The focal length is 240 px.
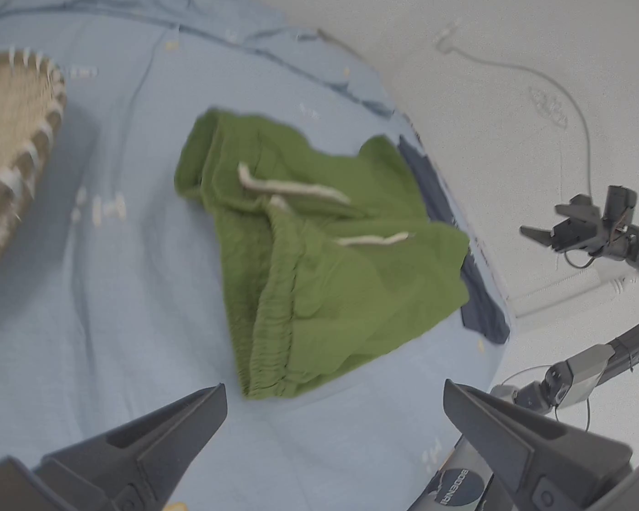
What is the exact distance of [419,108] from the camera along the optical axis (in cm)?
103.6

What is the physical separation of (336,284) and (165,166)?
0.215 metres

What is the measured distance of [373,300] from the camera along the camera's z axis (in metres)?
0.236

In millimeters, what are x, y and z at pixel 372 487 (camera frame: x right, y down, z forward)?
(50, 238, 173)

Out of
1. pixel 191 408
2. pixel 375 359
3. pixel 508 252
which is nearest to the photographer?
pixel 191 408

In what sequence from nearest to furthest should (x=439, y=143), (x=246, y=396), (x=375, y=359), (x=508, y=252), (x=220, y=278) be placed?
1. (x=246, y=396)
2. (x=220, y=278)
3. (x=375, y=359)
4. (x=508, y=252)
5. (x=439, y=143)

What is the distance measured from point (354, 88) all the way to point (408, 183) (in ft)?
1.395

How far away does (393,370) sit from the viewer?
0.269 metres

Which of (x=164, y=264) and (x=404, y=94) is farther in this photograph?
(x=404, y=94)

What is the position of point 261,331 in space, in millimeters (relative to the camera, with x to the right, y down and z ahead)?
(-43, 54, 165)

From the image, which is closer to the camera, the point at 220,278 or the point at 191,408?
the point at 191,408

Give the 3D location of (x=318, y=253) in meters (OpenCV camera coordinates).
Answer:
(-0.001, -0.002, 0.201)

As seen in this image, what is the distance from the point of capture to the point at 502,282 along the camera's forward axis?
0.763 metres

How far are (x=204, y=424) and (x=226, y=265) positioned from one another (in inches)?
4.74

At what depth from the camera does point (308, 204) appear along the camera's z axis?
23.2 centimetres

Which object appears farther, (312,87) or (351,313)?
(312,87)

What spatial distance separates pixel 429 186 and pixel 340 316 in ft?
2.089

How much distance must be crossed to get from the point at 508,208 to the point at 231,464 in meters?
1.058

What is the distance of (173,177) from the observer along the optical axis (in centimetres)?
21.8

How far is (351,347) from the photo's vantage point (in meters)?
0.206

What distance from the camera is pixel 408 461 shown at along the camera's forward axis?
0.211 metres

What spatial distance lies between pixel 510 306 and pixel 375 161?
0.759m

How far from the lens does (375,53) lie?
1.325 m
